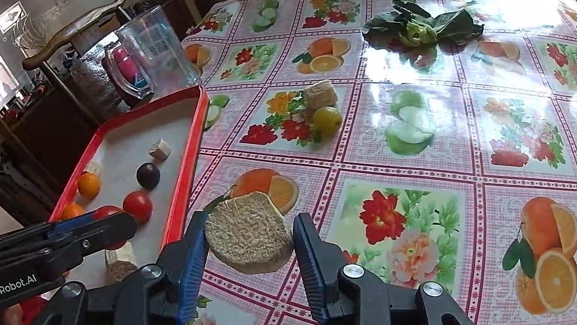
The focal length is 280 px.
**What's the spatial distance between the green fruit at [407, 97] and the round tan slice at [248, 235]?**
22.4 cm.

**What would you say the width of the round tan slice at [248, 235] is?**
3.3 cm.

